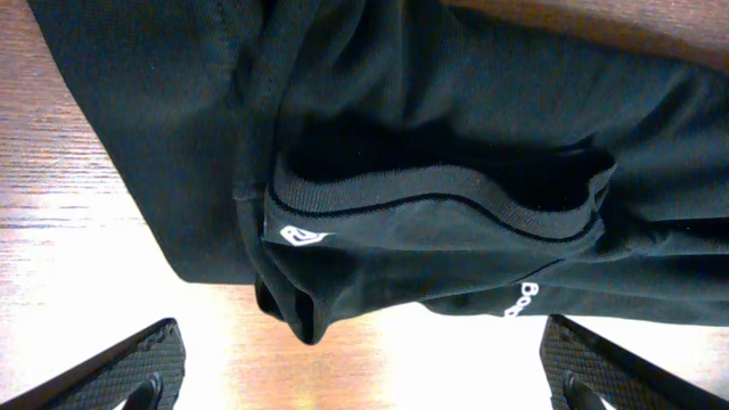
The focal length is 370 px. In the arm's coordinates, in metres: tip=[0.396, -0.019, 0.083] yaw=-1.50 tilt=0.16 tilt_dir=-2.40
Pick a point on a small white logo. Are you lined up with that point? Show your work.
Small white logo: pixel (300, 237)
Where the gripper would land: (349, 217)
Error right in the image ≈ -0.020 m
Error up in the image ≈ -0.014 m
Image right, in the arm's axes = (cos(yaw), sin(yaw)) = (cos(-1.50), sin(-1.50)) = (0.071, -0.997)
Image up, in the arm's axes = (-sin(yaw), cos(yaw)) = (0.997, 0.071)
Move = error right × image right + error up × image up = -0.020 × (0.071, -0.997) + (-0.014) × (0.997, 0.071) = (-0.015, 0.019) m
New position = tip + move = (0.396, -0.019) + (-0.015, 0.019) = (0.381, 0.000) m
Length of the move = √((-0.015)² + 0.019²) = 0.024 m
Lined up (within 0.02 m)? 0.024 ≥ 0.02, so no
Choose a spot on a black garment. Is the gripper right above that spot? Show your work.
Black garment: pixel (476, 155)
Where the gripper would land: (349, 217)
Error right in the image ≈ 0.060 m
Error up in the image ≈ 0.008 m
Image right, in the arm's axes = (cos(yaw), sin(yaw)) = (cos(-1.50), sin(-1.50)) = (0.071, -0.997)
Image up, in the arm's axes = (-sin(yaw), cos(yaw)) = (0.997, 0.071)
Move = error right × image right + error up × image up = 0.060 × (0.071, -0.997) + 0.008 × (0.997, 0.071) = (0.012, -0.059) m
New position = tip + move = (0.396, -0.019) + (0.012, -0.059) = (0.408, -0.078) m
Length of the move = √(0.012² + (-0.059)²) = 0.060 m
Lined up (within 0.02 m)? 0.060 ≥ 0.02, so no
